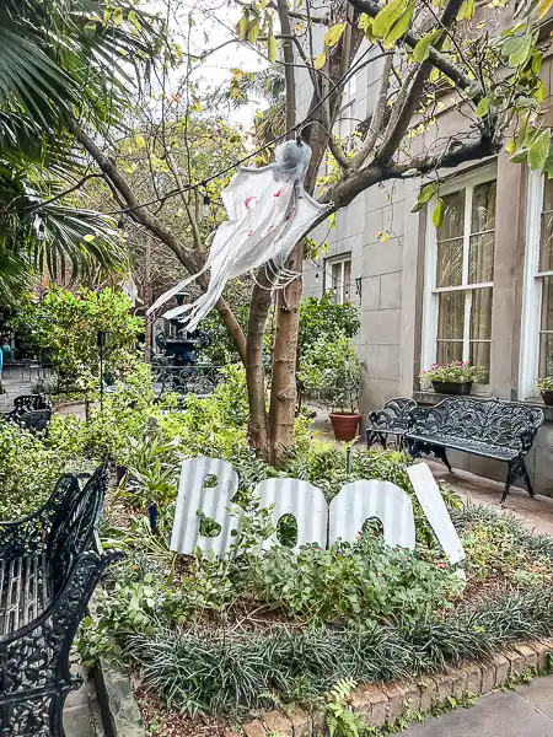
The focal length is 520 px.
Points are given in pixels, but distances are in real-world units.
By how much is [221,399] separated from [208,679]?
447cm

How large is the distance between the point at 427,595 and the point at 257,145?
6145mm

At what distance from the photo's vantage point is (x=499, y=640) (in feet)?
8.42

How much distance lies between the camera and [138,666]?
7.73ft

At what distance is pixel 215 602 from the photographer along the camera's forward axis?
2.77 m

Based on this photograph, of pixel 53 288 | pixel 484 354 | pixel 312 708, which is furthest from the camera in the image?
pixel 53 288

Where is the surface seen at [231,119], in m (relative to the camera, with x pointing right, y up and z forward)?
(-0.63, 3.51, 7.40)

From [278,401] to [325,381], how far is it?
4073mm

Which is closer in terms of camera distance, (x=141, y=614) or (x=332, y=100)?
(x=141, y=614)

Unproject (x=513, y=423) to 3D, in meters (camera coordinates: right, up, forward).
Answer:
(2.50, -0.58, 5.55)

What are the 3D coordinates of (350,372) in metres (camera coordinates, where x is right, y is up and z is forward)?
(1.25, -0.07, 8.80)

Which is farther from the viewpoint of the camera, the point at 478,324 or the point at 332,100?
the point at 478,324

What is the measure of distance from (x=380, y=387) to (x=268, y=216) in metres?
5.56

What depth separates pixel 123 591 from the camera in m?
2.58

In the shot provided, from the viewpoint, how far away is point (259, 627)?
107 inches

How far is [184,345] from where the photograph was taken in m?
12.6

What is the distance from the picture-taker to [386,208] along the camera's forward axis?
8359 millimetres

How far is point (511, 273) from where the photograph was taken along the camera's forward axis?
5.88 m

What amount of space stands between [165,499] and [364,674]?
236 centimetres

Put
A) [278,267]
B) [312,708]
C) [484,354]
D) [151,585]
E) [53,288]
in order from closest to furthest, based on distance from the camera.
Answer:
[312,708] → [151,585] → [278,267] → [484,354] → [53,288]

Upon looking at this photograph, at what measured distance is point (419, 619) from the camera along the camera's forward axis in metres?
2.58

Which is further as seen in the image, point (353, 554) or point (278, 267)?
point (278, 267)

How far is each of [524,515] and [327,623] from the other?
295 centimetres
